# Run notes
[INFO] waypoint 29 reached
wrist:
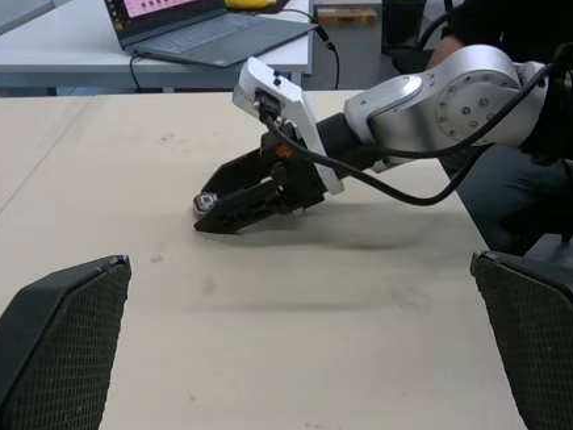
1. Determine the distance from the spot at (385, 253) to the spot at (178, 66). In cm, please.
roughly 63.1 centimetres
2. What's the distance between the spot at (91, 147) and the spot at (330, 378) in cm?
Best guess: 38.7 centimetres.
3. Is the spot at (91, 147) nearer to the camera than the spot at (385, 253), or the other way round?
The spot at (385, 253), it seems.
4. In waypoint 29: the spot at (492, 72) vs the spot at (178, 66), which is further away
The spot at (178, 66) sits farther back.
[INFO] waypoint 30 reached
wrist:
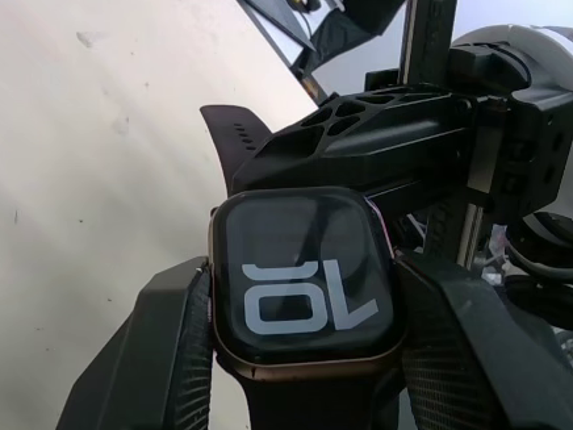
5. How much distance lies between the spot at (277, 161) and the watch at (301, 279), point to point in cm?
Close to 3.5 centimetres.
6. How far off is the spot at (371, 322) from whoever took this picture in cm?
Around 8.8 centimetres.
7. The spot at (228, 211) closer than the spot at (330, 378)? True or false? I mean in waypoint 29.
false
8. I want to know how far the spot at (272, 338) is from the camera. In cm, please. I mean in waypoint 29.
Around 31.2 centimetres.
